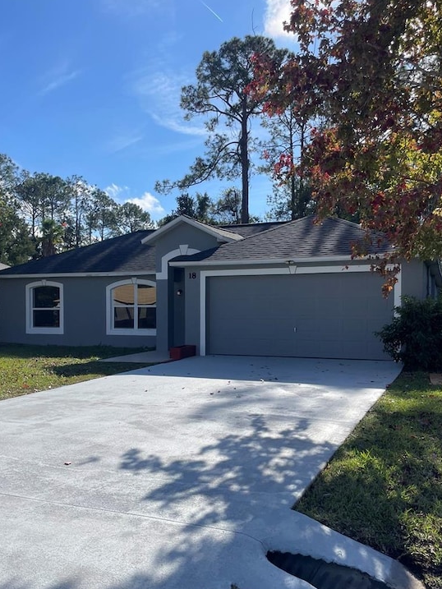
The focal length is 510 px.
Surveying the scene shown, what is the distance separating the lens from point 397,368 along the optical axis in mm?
11112

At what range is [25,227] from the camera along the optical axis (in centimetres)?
4500

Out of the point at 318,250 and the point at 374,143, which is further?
the point at 318,250

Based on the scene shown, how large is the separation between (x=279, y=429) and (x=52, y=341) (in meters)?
14.4

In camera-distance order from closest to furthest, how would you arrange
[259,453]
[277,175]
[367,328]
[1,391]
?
1. [259,453]
2. [277,175]
3. [1,391]
4. [367,328]

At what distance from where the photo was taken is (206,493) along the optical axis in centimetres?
422

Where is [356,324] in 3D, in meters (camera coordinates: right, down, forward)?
(3.33, 0.73, 12.49)

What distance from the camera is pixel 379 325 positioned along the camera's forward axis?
1222 centimetres

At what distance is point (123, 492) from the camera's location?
426 centimetres

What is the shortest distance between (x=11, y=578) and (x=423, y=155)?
5.83 metres

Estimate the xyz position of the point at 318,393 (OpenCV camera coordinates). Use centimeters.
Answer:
(160, 164, 837)

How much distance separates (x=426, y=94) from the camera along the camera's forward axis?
19.1 feet

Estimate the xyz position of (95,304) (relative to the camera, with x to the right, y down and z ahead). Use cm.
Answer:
(-439, 36, 1817)

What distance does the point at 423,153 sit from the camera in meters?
5.80

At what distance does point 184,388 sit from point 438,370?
5.47 m

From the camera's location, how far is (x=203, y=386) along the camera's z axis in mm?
9287

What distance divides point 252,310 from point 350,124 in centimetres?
849

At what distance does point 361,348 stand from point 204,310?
439 centimetres

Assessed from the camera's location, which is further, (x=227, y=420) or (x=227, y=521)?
(x=227, y=420)

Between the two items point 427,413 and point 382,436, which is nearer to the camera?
point 382,436

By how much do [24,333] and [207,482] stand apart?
54.9 feet

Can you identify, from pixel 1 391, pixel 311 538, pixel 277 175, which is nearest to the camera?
pixel 311 538

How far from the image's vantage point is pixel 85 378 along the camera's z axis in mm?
10618
